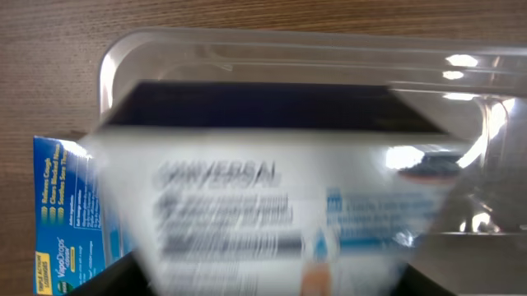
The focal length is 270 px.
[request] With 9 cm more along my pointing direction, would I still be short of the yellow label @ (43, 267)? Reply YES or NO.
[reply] NO
